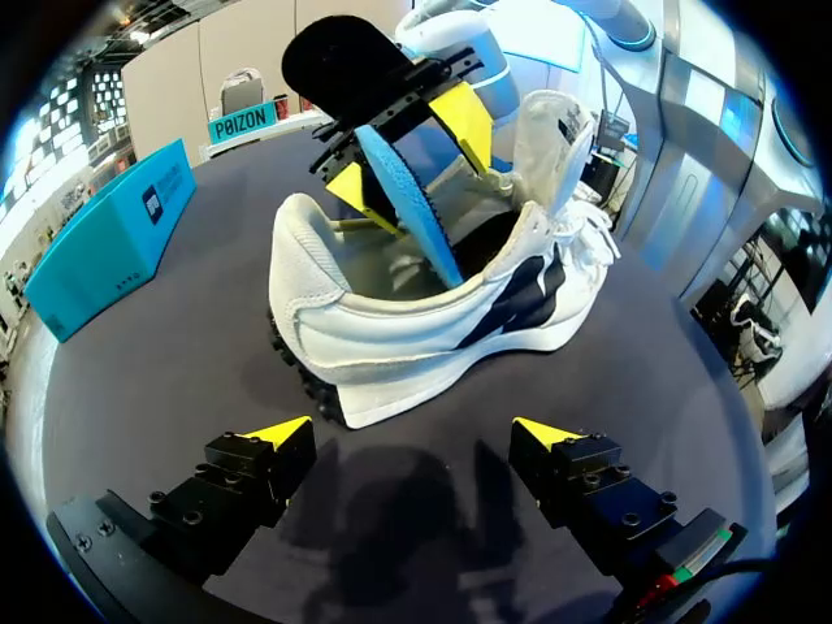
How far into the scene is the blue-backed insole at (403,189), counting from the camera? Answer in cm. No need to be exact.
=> 10
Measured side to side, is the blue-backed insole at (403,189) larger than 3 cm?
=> nope
